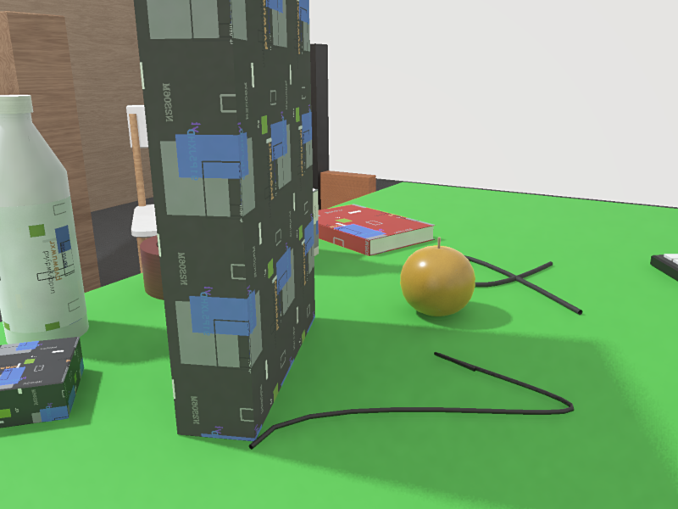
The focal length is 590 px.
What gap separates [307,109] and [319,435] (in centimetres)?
25.7

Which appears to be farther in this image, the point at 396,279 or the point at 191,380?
the point at 396,279

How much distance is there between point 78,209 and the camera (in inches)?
96.16

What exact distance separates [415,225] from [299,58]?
15.51 inches

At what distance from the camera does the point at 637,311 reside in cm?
56.1

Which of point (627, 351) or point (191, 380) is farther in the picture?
point (627, 351)

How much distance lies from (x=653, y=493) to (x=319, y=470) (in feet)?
0.604

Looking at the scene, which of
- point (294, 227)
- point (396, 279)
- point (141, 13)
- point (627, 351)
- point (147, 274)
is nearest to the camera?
point (141, 13)

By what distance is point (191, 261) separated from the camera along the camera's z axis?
33.6cm

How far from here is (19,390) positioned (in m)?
0.378

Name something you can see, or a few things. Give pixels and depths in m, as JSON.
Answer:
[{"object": "bottle", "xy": [36, 235], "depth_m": 0.468}, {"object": "book", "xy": [370, 229], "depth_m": 0.779}]

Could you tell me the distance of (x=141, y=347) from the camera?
49.4 cm

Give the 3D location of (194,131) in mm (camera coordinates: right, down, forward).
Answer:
(-77, -65, 313)

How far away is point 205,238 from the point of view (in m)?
0.330

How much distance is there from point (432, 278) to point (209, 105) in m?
0.279

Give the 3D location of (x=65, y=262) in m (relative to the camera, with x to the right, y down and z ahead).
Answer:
(-0.229, 0.007, 0.491)

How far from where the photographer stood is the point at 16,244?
466 millimetres

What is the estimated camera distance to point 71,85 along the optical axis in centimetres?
233.4
